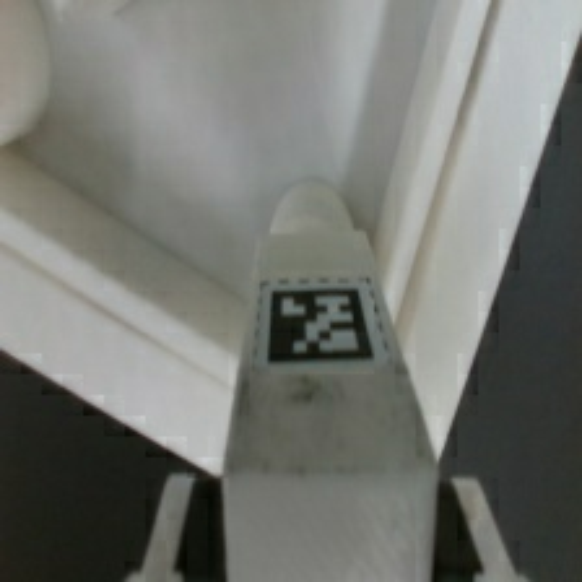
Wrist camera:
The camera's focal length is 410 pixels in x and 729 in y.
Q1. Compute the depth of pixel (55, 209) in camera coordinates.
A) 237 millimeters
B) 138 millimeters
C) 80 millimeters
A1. B

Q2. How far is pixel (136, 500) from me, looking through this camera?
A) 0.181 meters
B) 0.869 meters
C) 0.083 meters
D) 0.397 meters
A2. A

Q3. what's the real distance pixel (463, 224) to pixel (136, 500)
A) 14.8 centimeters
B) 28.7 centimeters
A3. A

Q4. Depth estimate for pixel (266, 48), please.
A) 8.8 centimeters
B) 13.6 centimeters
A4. B

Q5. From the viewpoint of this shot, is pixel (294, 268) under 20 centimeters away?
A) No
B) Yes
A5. B

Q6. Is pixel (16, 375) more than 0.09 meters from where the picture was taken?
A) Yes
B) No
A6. A

